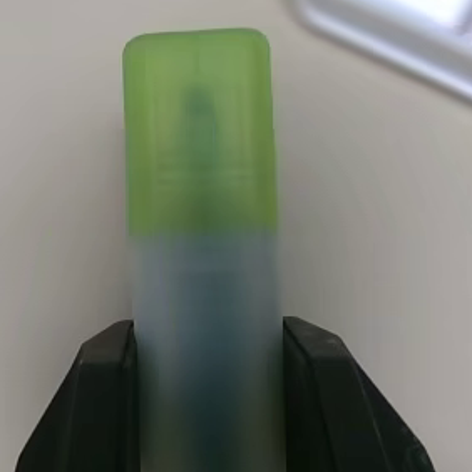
How much is the width of the green cap, in cm?

~2.3 cm

Find the depth of the green cap. Report lengths in cm.

~10.4 cm

